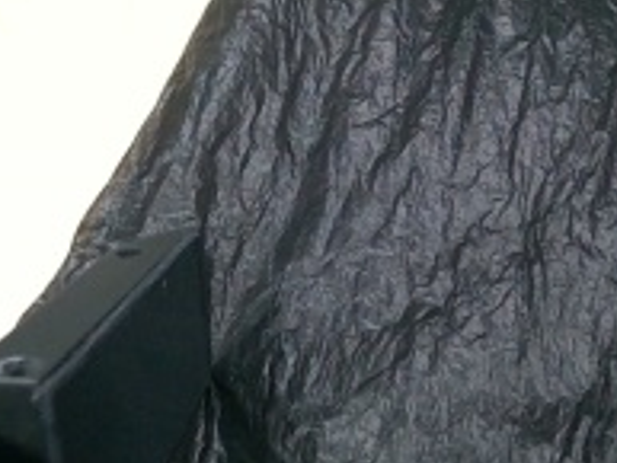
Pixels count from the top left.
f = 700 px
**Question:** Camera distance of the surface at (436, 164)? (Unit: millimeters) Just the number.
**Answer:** 101

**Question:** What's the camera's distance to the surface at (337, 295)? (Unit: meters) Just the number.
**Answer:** 0.096

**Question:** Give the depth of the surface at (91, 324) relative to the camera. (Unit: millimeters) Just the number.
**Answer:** 70

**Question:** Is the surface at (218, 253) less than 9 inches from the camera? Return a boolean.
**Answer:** true

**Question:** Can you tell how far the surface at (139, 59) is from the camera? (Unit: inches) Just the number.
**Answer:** 5.4

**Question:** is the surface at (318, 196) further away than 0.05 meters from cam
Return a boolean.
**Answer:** true

